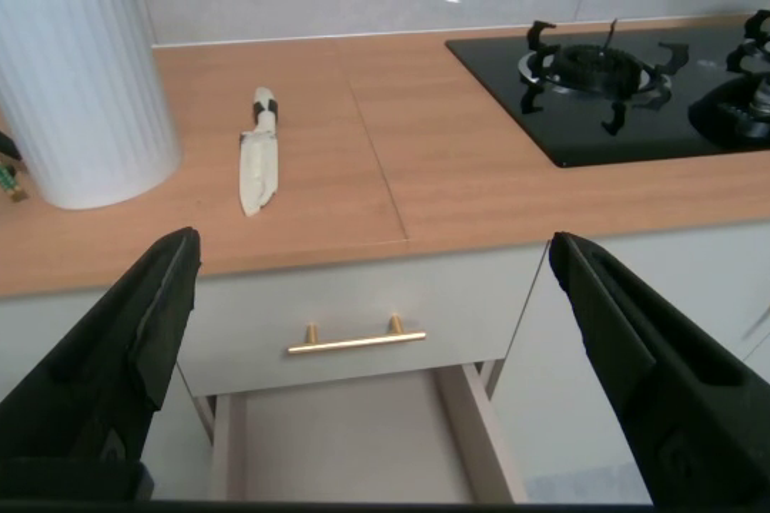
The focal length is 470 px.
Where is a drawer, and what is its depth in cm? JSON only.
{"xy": [382, 439], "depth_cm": 58.4}
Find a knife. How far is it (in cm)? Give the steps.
Position in the image: (258, 140)
Edges: (241, 151), (277, 151)
Apparent size = 277 − 241 = 36 px
True size ≈ 3.3 cm
Distance = focal length × true size ÷ apparent size = 470 × 3.3 ÷ 36 = 43.1 cm
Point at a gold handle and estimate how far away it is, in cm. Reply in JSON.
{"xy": [398, 335], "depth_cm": 42.6}
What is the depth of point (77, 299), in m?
0.37
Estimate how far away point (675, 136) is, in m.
0.47
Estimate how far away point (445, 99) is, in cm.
54.0
